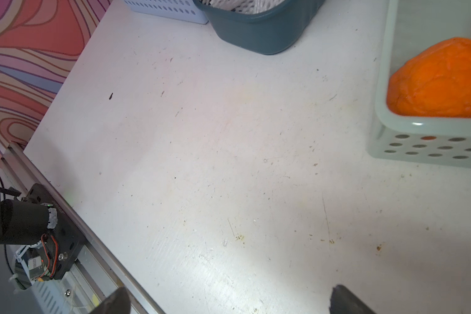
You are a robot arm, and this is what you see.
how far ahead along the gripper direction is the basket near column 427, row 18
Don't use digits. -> Twenty-one centimetres
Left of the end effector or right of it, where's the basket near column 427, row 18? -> Right
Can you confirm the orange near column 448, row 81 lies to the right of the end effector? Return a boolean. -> True
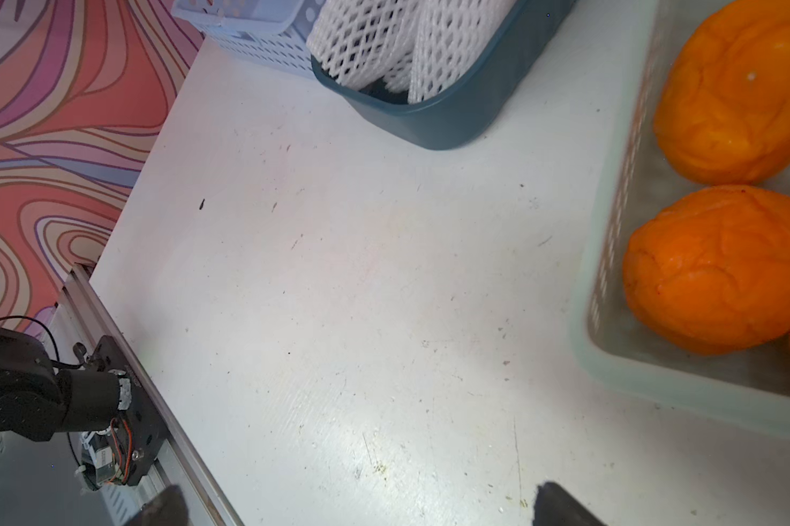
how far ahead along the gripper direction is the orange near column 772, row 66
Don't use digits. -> Twelve centimetres
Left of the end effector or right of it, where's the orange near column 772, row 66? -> Right
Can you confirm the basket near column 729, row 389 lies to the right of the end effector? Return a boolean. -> True
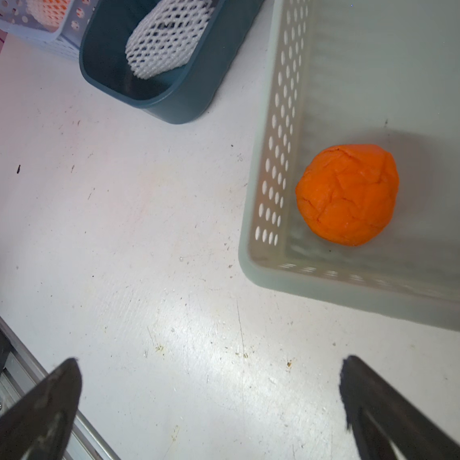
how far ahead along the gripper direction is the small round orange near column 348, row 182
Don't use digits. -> Ten centimetres
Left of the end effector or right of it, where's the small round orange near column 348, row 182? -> Right
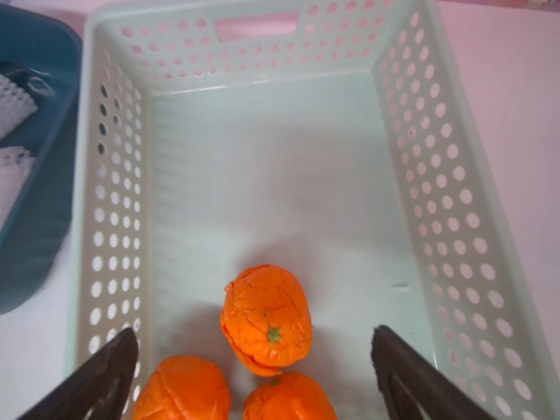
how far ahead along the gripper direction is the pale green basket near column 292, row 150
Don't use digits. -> Seventeen centimetres
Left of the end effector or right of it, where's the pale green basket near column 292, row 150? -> Right
